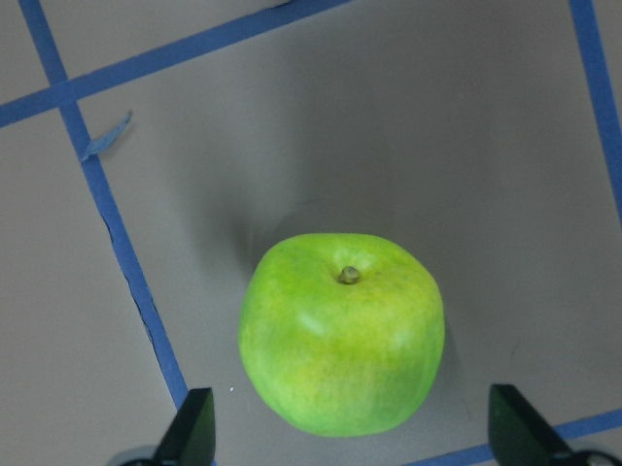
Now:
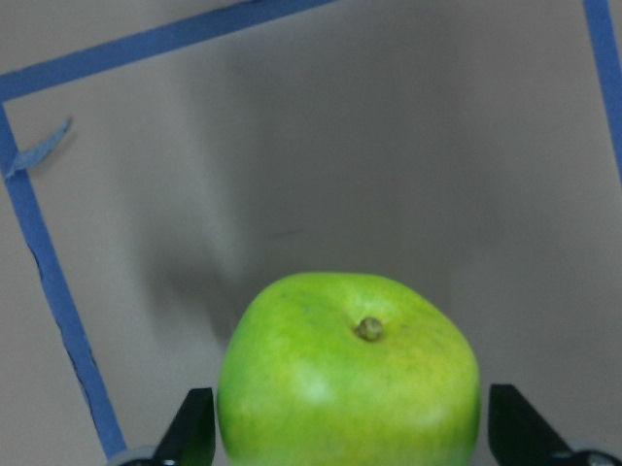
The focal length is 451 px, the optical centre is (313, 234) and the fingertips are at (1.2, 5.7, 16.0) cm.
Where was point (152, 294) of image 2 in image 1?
[200, 253]
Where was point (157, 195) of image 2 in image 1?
[203, 172]
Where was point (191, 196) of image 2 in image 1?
[231, 172]
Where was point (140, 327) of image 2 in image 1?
[192, 279]
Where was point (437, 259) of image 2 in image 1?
[438, 222]
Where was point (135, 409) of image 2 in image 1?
[189, 345]
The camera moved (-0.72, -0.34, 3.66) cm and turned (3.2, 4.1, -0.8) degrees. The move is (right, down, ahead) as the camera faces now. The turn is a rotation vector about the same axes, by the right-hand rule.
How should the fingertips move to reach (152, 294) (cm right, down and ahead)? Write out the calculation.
In image 1: (200, 253)
Lens distortion: small
Corrected for the turn = (200, 253) rotated by (-3.2, -4.1, 0.8) degrees = (164, 277)
Disparity in y = 277 - 294 = -17 px
Pixels from centre = 277 - 234 = 43 px
Depth = (focal length × move down - pixels from centre × move ahead) / disparity = (451 × (-0.34) - 43 × 3.66) / (-17) = (-153.34 - 157.38) / (-17) = -310.72 / (-17) = 18.3 cm
Right of the camera = (x - centre x) × depth / focal length = (152 - 313) × 18.3 / 451 = -6.5 cm
Down from the camera = (y - centre y) × depth / focal length = (294 - 234) × 18.3 / 451 = 2.4 cm
From the fingertips = (right, down, depth) - fingertips = (-6.5, 2.4, 18.3) - (1.2, 5.7, 16.0) = (-7.7, -3.3, 2.3) cm
Between the fingers? no
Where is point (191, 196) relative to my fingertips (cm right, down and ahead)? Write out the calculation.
In image 1: (231, 172)
Lens distortion: small
Corrected for the turn = (231, 172) rotated by (-3.2, -4.1, 0.8) degrees = (198, 195)
Disparity in x = 198 - 191 = 7 px, too small to triangulate
Depth ≈ 18.0 cm
Right of the camera = (x - centre x) × depth / focal length = (191 - 313) × 18.0 / 451 = -4.9 cm
Down from the camera = (y - centre y) × depth / focal length = (196 - 234) × 18.0 / 451 = -1.5 cm
From the fingertips = (right, down, depth) - fingertips = (-4.9, -1.5, 18.0) - (1.2, 5.7, 16.0) = (-6.1, -7.2, 2.0) cm
Between the fingers? no
